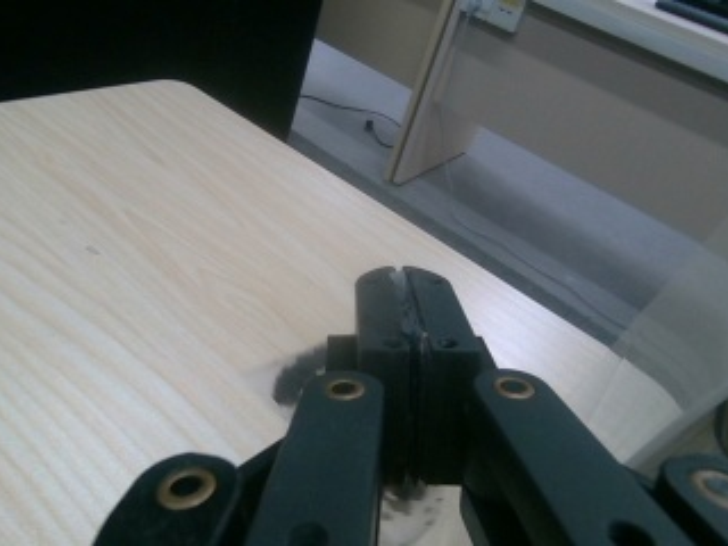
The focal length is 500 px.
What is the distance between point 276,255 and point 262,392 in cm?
10.5

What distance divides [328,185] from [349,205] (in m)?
0.03

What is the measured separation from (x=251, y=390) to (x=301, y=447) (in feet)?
0.64

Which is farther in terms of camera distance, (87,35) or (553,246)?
(553,246)

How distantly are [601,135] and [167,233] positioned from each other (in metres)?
1.18

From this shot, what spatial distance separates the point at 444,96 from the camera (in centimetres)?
135.2

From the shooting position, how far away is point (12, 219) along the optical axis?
0.930 feet

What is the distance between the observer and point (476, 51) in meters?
1.25

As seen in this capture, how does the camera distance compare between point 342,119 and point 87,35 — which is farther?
point 342,119

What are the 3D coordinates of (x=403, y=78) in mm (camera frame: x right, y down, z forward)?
(109, -538, 1368)

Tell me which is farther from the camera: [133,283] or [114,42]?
[114,42]

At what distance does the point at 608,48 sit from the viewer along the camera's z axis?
111.6 cm

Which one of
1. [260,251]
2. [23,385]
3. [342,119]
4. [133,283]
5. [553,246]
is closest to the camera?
[23,385]

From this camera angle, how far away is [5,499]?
18.1 cm

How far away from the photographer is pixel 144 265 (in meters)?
0.28

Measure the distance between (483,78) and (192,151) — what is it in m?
1.07

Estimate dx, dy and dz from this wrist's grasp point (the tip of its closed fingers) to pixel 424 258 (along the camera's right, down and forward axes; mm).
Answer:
(38, -17, 252)

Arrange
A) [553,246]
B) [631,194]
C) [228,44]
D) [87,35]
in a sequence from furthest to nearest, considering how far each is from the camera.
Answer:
1. [553,246]
2. [631,194]
3. [228,44]
4. [87,35]

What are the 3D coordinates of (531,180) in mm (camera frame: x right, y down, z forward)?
(638, -353, 1907)

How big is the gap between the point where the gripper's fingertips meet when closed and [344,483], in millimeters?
61

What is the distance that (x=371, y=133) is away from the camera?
181.5 cm

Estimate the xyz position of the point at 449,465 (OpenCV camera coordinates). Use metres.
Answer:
(0.014, 0.031, 0.081)

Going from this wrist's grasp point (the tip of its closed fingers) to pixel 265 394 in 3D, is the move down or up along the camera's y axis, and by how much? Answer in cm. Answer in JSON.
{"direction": "down", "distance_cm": 5.4}

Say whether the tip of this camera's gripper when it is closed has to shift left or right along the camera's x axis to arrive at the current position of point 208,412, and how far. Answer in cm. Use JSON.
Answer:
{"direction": "left", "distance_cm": 7.9}

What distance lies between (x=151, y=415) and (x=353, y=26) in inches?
53.67

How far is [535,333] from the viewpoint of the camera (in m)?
0.33

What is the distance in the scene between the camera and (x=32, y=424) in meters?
0.20
